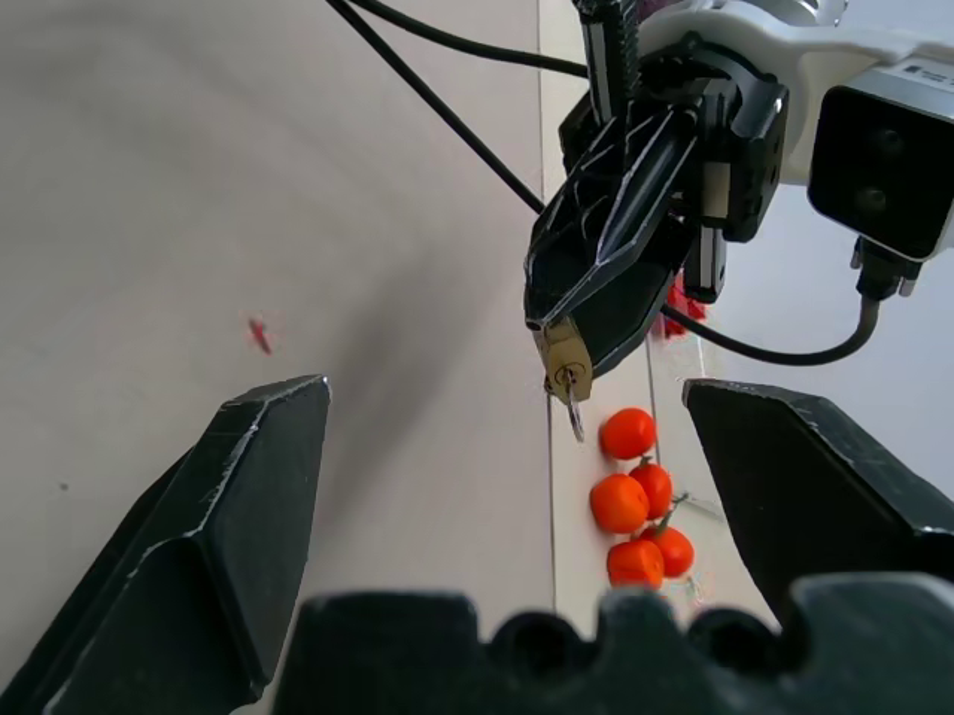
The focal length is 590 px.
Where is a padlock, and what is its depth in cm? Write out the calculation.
Location: (565, 359)
Endpoints: (544, 366), (589, 355)
Apparent size = √((589 − 544)² + (366 − 355)²) = 46 px
Physical size ≈ 1.0 cm
Distance from the camera = focal length × physical size ÷ apparent size = 590 × 1.0 ÷ 46 = 12.8 cm
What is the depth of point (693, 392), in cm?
10.4
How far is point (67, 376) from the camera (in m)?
0.172
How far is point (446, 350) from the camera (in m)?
0.321
